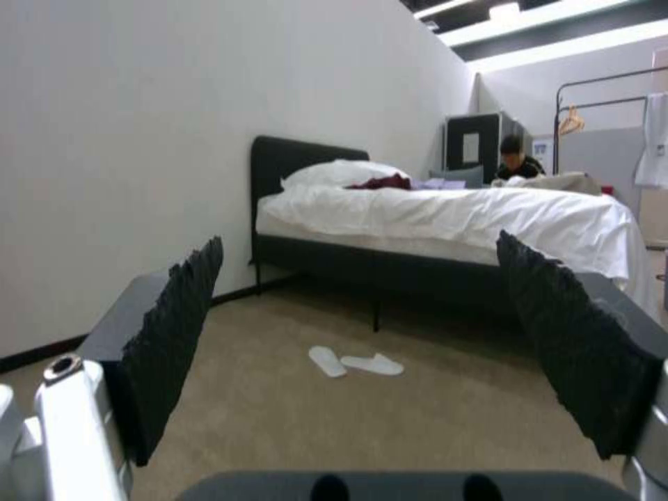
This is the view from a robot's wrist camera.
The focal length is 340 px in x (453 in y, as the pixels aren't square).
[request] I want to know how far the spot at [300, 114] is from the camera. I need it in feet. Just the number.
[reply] 8.4
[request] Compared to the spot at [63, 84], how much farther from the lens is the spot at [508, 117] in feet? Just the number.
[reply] 10.2
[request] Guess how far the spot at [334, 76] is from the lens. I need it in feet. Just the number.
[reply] 9.4
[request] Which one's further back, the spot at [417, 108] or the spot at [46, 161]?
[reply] spot at [417, 108]
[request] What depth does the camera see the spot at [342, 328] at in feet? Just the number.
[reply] 5.8
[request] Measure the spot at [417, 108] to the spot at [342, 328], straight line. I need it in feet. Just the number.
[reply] 9.9
